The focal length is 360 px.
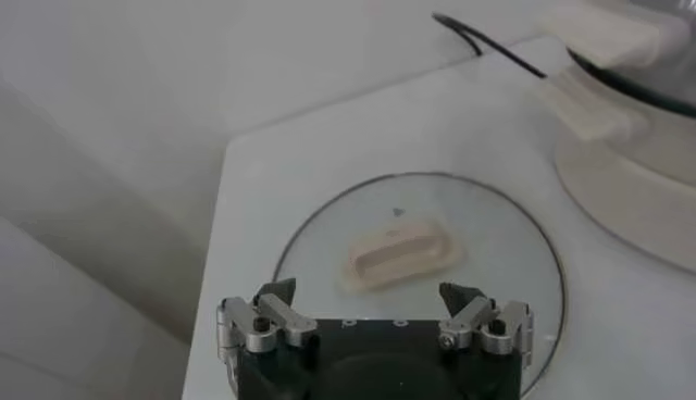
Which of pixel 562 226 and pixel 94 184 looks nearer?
pixel 562 226

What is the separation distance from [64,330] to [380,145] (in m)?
0.531

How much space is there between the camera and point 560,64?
504mm

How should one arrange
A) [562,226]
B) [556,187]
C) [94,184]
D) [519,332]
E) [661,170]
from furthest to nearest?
[94,184] > [556,187] > [562,226] > [661,170] > [519,332]

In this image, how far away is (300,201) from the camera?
46.1 cm

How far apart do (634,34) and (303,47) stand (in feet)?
1.354

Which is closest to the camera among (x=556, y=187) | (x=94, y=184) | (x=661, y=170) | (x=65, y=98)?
(x=661, y=170)

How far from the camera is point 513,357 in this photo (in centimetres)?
14.3

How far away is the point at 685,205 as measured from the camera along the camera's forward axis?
246 mm

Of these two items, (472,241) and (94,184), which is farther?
(94,184)

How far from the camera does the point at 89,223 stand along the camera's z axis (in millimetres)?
654

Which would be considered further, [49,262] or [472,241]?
[49,262]

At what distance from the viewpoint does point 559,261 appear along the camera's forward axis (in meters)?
0.311

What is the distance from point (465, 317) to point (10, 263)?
1.992 feet

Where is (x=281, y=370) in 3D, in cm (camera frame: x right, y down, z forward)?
(-2.5, 6.1, 13.2)

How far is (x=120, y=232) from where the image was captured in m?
0.677

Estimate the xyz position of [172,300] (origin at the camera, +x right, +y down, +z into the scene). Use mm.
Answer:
(-414, 222, 839)

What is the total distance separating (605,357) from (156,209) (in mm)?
680

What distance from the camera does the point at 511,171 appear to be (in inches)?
15.61

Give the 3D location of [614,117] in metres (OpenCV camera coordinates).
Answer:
(0.179, -0.059, 0.239)

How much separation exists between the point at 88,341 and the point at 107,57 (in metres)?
0.423

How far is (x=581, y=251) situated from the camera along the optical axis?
0.314m

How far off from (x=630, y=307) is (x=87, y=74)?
2.198 ft
